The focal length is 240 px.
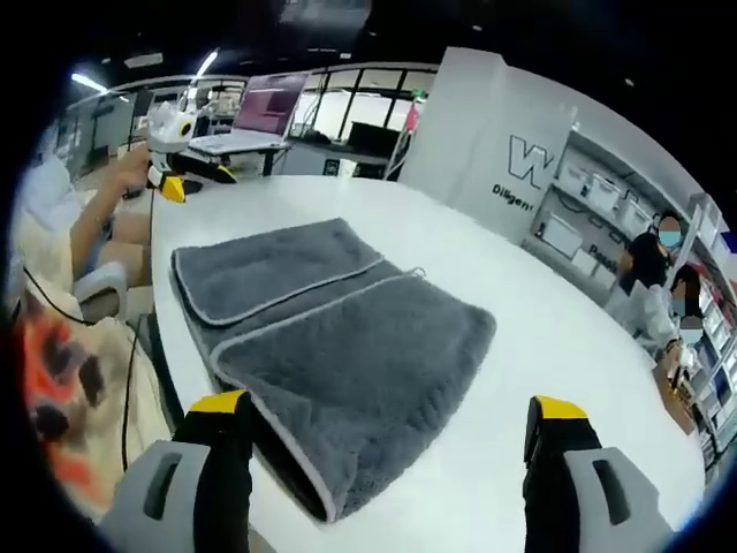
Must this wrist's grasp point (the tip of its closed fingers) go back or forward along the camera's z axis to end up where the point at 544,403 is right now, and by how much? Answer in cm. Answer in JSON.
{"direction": "back", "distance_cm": 4.8}

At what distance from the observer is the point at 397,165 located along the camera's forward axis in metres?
2.685

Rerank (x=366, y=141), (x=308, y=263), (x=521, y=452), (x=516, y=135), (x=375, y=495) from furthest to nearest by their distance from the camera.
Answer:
(x=366, y=141) > (x=516, y=135) > (x=308, y=263) > (x=521, y=452) > (x=375, y=495)

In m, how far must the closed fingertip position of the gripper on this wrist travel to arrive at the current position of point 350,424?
0.070

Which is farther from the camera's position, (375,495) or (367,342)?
(367,342)

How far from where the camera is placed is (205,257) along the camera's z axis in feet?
0.864

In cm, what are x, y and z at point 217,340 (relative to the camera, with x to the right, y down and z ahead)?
(-16.1, 5.2, 19.5)

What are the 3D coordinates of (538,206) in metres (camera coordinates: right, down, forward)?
(1.666, -0.853, 2.112)

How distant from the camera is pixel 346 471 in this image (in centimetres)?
12.9

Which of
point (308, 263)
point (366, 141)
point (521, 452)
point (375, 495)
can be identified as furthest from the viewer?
point (366, 141)

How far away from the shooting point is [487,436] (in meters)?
0.202

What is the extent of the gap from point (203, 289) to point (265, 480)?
210 mm

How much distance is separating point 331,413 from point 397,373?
3.68 inches

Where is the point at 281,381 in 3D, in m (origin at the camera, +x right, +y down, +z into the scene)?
(-0.085, 0.081, 0.184)

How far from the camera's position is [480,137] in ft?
7.261

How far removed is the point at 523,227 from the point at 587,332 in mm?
2174

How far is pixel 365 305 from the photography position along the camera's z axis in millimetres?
313

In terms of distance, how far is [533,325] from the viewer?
0.425 meters

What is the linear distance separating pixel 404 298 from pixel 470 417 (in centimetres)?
19.0

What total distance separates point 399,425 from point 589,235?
9.163ft

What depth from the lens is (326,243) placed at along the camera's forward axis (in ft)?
1.330

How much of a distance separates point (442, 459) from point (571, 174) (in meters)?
2.379

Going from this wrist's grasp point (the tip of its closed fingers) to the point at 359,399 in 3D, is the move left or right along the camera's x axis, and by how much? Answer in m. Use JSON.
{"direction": "left", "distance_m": 0.031}

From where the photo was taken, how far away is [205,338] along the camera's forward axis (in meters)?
0.192

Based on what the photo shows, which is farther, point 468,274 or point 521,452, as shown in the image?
point 468,274

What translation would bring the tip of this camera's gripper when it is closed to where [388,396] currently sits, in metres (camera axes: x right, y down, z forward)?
(-0.005, 0.048, 0.085)
